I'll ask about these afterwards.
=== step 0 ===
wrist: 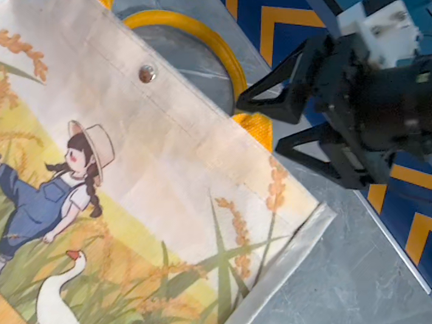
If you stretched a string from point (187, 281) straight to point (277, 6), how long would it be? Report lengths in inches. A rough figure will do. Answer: ~17 inches
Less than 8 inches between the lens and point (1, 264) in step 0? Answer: no
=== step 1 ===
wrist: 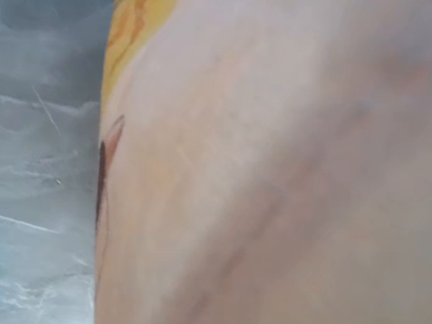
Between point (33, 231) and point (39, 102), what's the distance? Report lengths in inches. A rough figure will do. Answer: ~3 inches
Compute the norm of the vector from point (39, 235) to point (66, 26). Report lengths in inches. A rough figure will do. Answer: ~5 inches
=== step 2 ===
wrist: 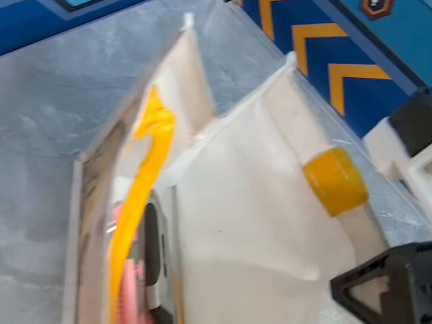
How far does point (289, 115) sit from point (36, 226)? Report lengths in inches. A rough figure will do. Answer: ~11 inches
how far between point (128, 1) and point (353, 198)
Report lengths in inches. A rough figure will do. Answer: ~19 inches
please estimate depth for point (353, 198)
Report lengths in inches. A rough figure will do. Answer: ~12 inches
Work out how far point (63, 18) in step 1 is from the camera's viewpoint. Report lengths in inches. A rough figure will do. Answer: ~10 inches
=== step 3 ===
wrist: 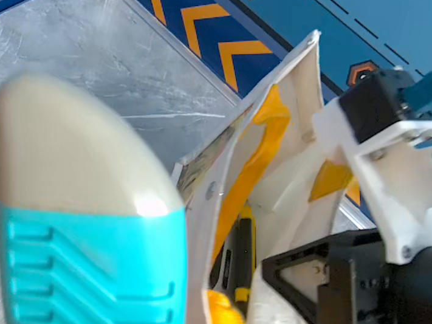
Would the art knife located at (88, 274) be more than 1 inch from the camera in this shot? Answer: yes
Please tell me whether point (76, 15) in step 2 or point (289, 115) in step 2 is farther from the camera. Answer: point (76, 15) in step 2
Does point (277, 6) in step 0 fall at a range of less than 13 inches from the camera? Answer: no
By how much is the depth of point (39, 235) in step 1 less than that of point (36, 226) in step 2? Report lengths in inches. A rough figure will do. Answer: 6 inches
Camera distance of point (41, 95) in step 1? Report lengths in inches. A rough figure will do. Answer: ~10 inches
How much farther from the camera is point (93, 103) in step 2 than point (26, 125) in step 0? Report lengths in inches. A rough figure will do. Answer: 8 inches
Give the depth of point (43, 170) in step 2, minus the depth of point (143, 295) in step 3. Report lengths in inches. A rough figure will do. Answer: 15 inches
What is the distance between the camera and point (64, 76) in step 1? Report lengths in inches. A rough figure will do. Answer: ~10 inches
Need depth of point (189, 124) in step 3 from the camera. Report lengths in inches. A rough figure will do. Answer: ~23 inches
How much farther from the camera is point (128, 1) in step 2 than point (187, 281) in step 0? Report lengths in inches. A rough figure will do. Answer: 13 inches
